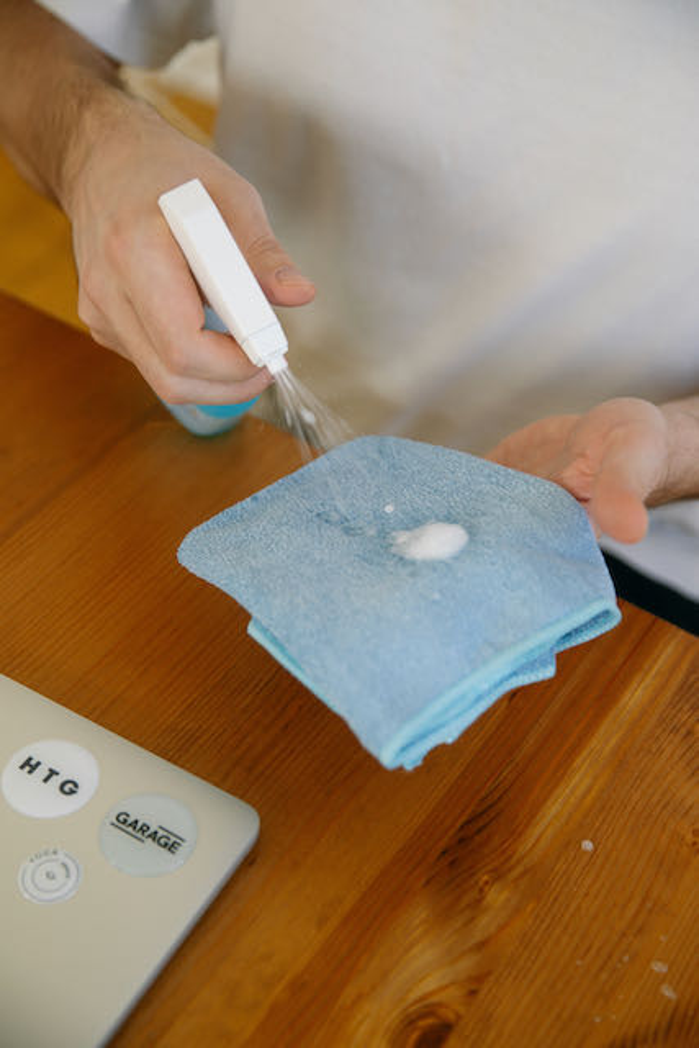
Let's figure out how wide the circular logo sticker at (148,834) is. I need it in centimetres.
4.6 centimetres
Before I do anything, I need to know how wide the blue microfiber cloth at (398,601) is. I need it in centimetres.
21.5 centimetres
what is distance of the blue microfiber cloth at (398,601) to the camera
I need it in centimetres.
62.8 centimetres
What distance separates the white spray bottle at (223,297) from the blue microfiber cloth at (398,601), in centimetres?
18.5 centimetres
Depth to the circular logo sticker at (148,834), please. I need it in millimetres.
642 millimetres
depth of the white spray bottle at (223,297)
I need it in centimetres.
68.2 centimetres
